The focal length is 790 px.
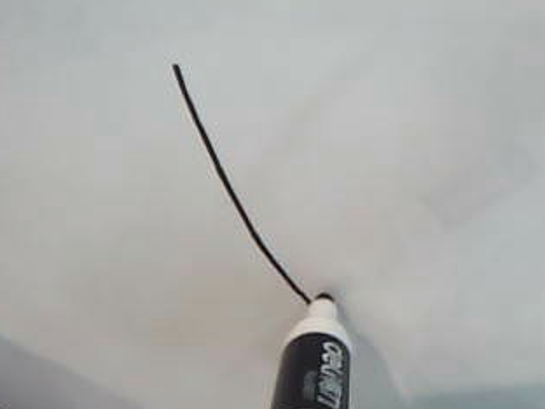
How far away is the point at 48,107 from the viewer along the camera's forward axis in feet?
0.74

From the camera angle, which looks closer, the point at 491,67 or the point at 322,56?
the point at 491,67

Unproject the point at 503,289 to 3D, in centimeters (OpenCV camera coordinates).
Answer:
(4.6, 1.7, 15.3)

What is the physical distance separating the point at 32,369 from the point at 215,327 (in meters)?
0.15

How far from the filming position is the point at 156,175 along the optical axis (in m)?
0.21

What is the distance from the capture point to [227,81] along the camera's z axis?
17.4cm

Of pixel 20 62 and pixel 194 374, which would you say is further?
pixel 194 374

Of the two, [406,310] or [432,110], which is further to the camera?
[406,310]

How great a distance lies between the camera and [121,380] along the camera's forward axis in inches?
11.92

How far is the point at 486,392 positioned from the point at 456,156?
6.0cm

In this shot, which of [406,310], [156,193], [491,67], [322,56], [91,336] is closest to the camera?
[491,67]

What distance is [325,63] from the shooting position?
0.500 feet

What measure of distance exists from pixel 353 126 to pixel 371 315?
51mm

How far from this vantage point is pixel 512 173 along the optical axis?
13.8 centimetres

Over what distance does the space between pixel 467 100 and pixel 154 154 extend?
0.10m

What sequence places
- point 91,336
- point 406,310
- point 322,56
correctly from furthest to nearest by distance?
point 91,336
point 406,310
point 322,56

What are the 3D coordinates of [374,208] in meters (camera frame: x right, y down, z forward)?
(0.021, 0.001, 0.165)

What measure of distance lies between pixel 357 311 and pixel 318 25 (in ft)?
0.24

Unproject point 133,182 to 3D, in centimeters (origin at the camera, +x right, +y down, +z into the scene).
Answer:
(-3.7, -0.6, 22.0)

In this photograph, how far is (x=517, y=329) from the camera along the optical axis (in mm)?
156

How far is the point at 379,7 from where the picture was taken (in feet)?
0.45

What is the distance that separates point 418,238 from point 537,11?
0.189ft

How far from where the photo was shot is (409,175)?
0.15 meters
